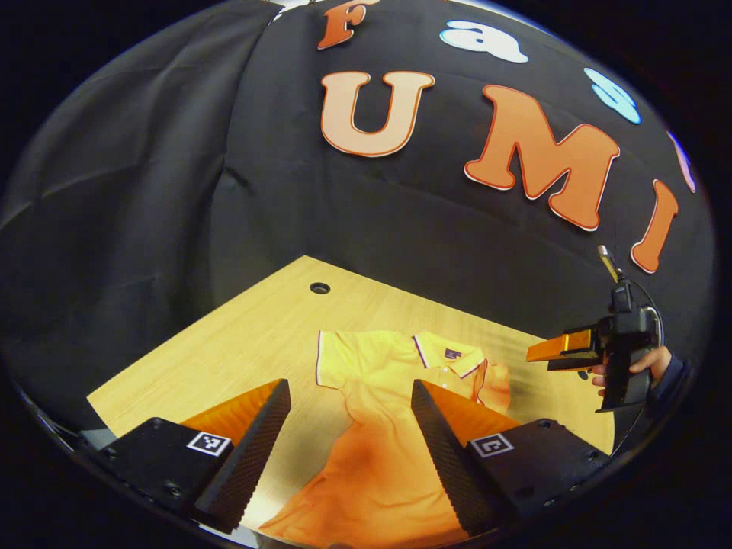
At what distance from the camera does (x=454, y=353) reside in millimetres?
503

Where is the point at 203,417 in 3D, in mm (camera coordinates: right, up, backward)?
(-79, -80, -80)

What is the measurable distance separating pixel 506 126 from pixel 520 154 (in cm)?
8.0

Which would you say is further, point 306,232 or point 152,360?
point 306,232

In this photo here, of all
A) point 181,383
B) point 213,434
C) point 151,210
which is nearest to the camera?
point 213,434

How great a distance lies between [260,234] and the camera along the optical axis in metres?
0.722

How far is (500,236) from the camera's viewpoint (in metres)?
0.539

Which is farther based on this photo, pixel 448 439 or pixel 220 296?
pixel 220 296

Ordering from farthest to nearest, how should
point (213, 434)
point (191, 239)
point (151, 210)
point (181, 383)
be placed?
1. point (191, 239)
2. point (151, 210)
3. point (181, 383)
4. point (213, 434)

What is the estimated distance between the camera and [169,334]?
0.607 m

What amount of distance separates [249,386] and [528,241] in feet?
2.269

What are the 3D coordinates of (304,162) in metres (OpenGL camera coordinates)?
(-0.169, 0.362, -0.610)

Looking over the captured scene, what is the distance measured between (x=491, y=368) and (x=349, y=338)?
331 mm

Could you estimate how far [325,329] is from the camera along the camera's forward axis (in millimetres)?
523

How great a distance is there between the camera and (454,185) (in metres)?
0.525

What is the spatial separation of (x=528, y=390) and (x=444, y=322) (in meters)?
0.314

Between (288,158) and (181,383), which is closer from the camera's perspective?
(181,383)

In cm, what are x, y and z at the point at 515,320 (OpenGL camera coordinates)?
(44.8, -15.2, -62.0)

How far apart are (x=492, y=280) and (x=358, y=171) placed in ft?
1.581

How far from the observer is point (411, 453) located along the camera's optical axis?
0.873ft

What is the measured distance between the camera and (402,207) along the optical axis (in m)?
0.605

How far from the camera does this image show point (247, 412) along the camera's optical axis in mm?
95

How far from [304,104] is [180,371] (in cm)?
78.2
